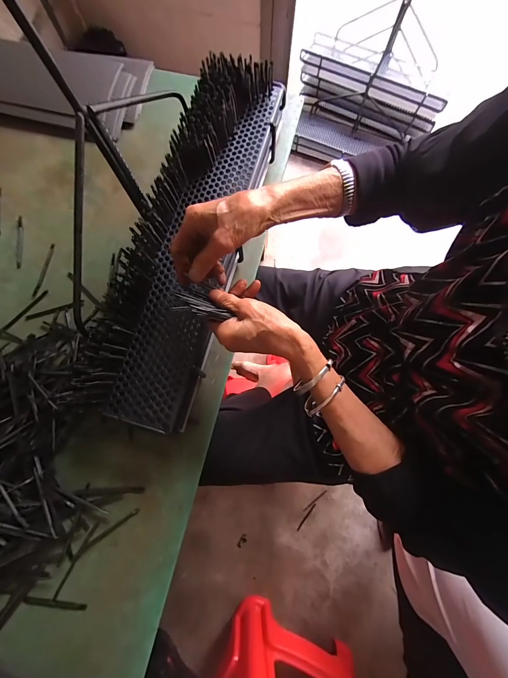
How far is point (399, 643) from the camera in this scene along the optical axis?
866 millimetres

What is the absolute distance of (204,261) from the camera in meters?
0.319

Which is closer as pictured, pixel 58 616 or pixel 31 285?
pixel 58 616

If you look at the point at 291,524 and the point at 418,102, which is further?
the point at 418,102

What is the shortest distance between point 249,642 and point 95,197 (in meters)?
1.206

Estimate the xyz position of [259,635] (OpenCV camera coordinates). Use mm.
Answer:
(16, 867, 787)

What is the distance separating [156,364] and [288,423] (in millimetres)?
241

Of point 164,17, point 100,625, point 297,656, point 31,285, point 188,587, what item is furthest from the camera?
point 164,17

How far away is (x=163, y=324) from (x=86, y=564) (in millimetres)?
364

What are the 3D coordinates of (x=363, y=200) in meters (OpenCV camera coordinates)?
(0.141, -0.178, 0.346)

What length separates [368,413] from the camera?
296 mm

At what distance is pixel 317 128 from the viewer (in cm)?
122.9

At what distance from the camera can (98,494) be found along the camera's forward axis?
0.407 metres

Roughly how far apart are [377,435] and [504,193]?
244 millimetres

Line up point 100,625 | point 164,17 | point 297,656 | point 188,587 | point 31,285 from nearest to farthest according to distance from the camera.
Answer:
1. point 100,625
2. point 31,285
3. point 297,656
4. point 188,587
5. point 164,17

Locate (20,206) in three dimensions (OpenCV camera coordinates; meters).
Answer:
(-0.459, -0.260, 0.528)

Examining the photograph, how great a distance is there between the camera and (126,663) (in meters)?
0.356

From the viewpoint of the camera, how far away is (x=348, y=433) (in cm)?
28.8

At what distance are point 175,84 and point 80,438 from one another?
2.427 feet

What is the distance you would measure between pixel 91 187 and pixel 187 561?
1089mm

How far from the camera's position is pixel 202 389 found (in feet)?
1.448

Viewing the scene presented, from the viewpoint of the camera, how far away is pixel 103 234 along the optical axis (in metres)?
0.515
